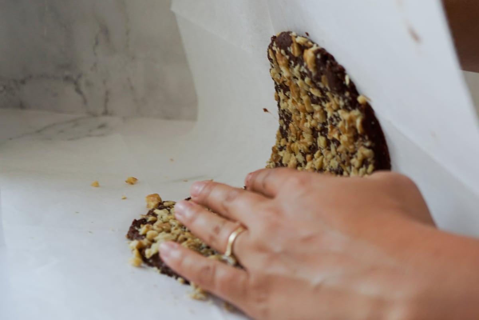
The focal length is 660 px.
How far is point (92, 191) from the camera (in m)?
0.47
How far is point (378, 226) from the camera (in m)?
0.30
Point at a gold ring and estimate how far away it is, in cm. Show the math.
Location: (230, 245)
Edge pixels: (228, 263), (240, 225)
Apparent size = √((240 − 228)² + (263 − 225)²) = 40 px
Physical size ≈ 2.0 cm
Distance from the camera = focal length × physical size / apparent size = 660 × 2.0 / 40 = 33.0 cm
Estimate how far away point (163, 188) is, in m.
0.49
